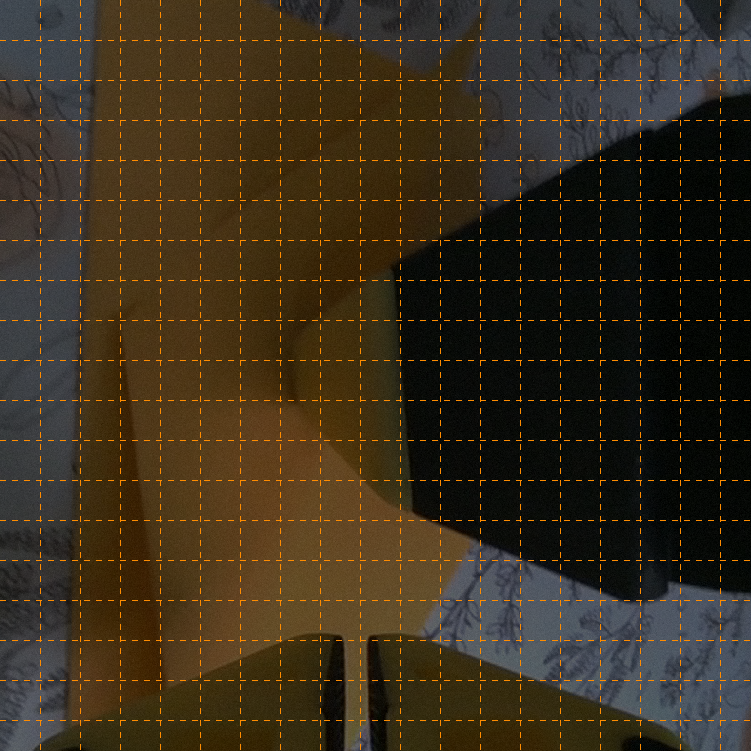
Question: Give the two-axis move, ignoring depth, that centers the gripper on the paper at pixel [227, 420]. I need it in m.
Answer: 0.023 m to the left and 0.013 m up, roughly.

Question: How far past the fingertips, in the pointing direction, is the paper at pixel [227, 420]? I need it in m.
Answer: 0.044 m along the approach axis.

